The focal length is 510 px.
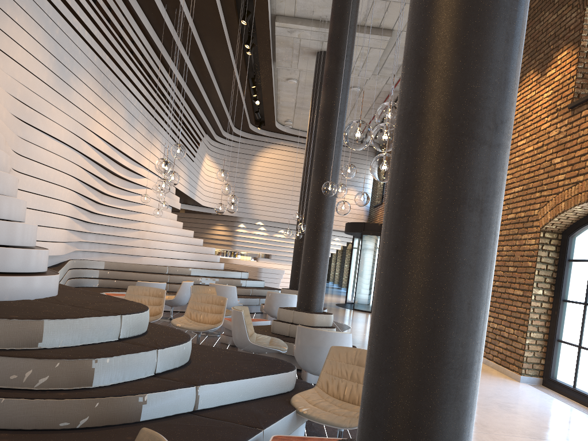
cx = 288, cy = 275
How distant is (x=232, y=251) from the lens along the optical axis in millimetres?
20108

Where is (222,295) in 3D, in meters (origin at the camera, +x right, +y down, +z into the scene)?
(-1.23, 0.38, 9.52)

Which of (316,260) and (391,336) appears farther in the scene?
(316,260)

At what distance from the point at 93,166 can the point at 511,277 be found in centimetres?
675

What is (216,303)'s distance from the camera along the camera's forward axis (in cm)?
710

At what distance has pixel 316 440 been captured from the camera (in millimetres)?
2971

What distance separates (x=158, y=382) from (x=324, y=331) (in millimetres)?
2068

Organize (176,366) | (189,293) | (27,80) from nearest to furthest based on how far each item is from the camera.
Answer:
(176,366) < (27,80) < (189,293)

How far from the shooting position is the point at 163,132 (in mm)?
11266

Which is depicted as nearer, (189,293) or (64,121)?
(64,121)

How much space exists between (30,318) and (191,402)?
3.45 ft

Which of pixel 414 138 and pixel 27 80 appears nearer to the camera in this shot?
pixel 414 138

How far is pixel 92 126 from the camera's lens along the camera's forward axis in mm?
7250

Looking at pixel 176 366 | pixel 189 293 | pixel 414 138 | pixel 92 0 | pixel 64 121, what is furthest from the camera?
pixel 189 293

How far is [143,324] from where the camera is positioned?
361 centimetres

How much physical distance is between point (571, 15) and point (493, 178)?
7.32 meters

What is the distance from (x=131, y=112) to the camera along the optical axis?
350 inches

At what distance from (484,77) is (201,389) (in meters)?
2.42

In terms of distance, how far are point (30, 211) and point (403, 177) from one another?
17.4ft

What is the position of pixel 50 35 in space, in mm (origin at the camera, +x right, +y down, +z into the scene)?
(-2701, -2732, 5763)

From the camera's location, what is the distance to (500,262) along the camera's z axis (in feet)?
27.6

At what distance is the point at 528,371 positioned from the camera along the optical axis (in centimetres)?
732

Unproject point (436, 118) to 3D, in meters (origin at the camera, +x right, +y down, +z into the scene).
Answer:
(0.45, -0.48, 1.54)
